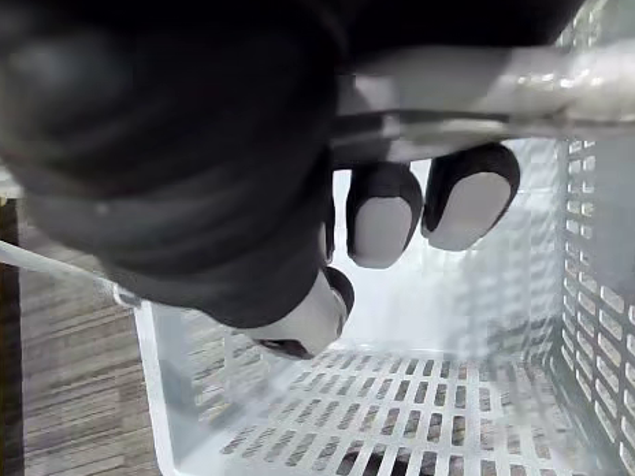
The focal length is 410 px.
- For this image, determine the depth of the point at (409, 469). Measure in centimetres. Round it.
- Approx. 24 cm.
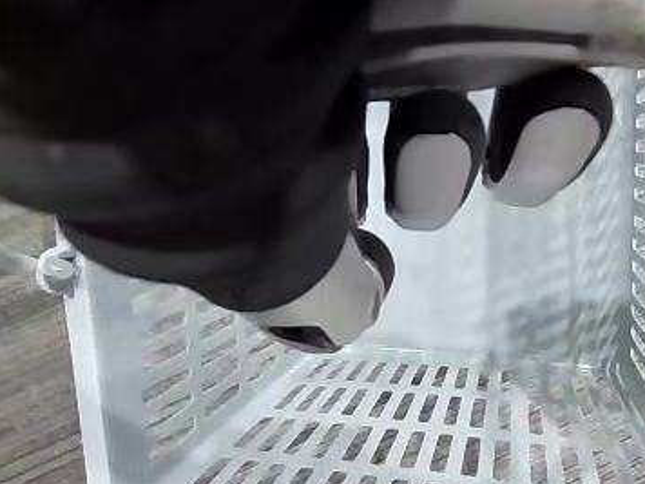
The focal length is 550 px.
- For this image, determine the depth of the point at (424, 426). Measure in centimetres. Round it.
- Approx. 30 cm.
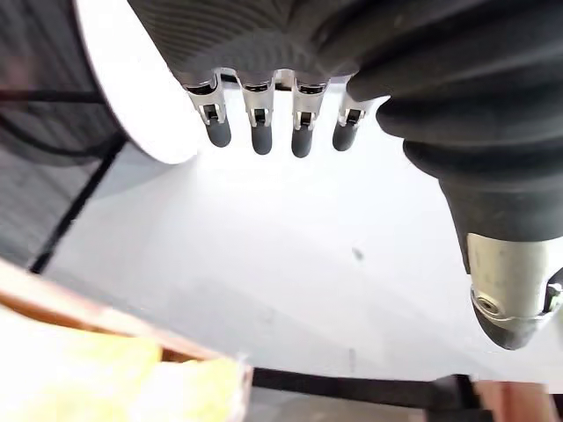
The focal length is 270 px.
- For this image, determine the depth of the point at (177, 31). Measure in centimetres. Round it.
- Approx. 7 cm.
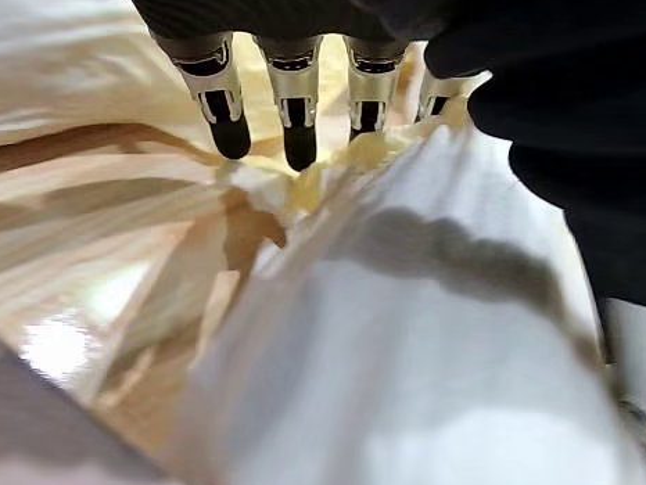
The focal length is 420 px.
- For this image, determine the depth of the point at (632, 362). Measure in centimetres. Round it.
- Approx. 9 cm.
